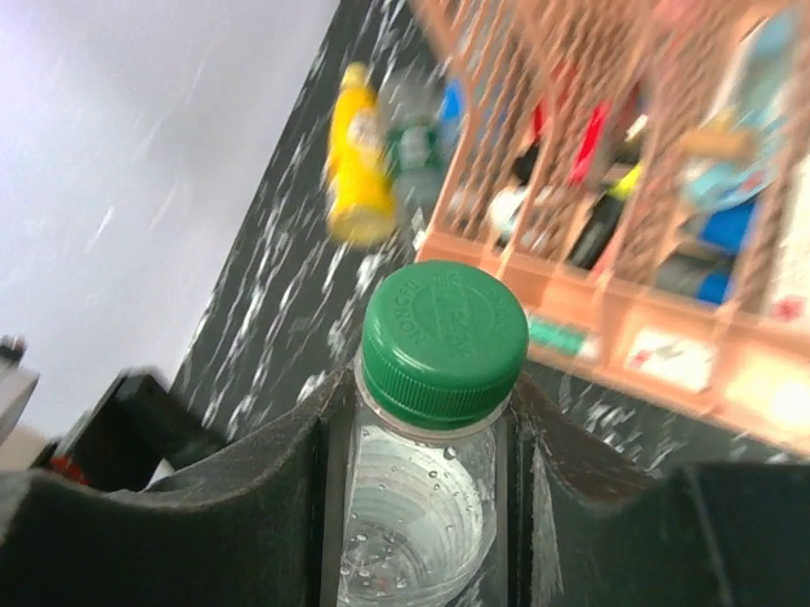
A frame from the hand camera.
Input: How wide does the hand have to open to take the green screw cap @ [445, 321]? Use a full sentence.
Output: The green screw cap @ [445, 321] is roughly 1.3 in across.
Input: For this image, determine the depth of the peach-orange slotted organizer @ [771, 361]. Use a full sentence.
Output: Relative to the camera, the peach-orange slotted organizer @ [771, 361] sits at a depth of 15.2 in.
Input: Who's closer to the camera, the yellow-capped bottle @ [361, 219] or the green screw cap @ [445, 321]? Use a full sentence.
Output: The yellow-capped bottle @ [361, 219] and the green screw cap @ [445, 321] differ in depth, and the closer of them is the green screw cap.
